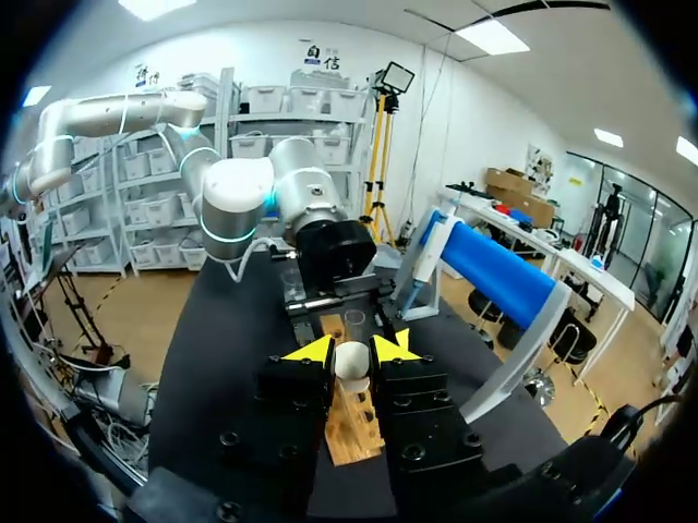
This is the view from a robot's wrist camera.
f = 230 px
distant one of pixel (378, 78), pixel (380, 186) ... pixel (380, 186)
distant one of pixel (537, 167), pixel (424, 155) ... pixel (537, 167)
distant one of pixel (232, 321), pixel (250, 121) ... pixel (250, 121)
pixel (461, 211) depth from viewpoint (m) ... 2.94
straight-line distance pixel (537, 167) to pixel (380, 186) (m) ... 3.54
